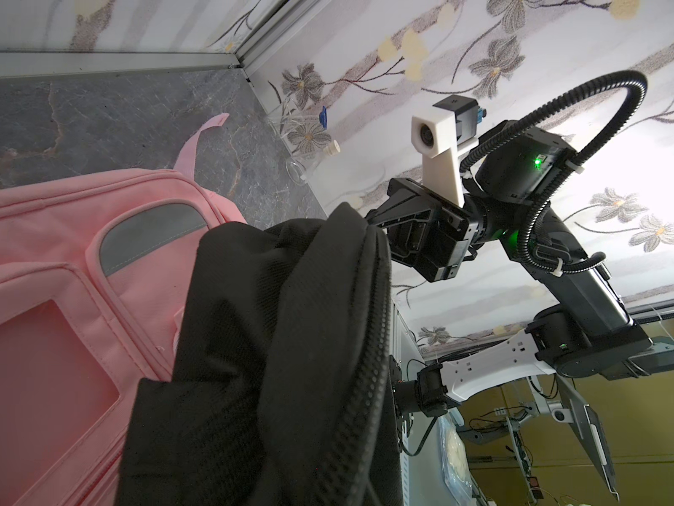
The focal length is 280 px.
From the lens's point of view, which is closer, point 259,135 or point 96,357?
point 96,357

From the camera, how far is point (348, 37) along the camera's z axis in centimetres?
58.7

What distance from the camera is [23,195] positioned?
167mm

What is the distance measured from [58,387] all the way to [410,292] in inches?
33.67

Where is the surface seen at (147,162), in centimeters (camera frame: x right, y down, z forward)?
(-22.4, -10.0, 32.1)

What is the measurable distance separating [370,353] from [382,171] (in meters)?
0.695

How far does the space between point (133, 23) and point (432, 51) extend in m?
0.521

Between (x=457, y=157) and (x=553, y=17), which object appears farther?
(x=553, y=17)

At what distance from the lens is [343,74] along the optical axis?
24.58 inches

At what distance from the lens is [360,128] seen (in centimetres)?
67.8

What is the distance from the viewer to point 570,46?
21.55 inches

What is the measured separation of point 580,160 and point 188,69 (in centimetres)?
54.1

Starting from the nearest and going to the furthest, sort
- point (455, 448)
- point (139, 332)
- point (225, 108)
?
point (139, 332)
point (225, 108)
point (455, 448)

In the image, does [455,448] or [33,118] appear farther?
[455,448]

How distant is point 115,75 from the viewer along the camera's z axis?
32.5 cm

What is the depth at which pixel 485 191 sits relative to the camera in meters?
0.302

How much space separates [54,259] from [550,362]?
618mm

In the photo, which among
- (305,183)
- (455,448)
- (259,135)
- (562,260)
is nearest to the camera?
(562,260)

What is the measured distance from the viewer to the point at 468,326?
949 mm

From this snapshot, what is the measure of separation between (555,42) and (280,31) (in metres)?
0.536

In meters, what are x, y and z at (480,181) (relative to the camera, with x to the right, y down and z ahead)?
(0.150, -0.071, 0.307)

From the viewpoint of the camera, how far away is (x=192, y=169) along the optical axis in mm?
378

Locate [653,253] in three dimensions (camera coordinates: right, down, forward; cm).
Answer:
(76.2, 0.0, 72.2)
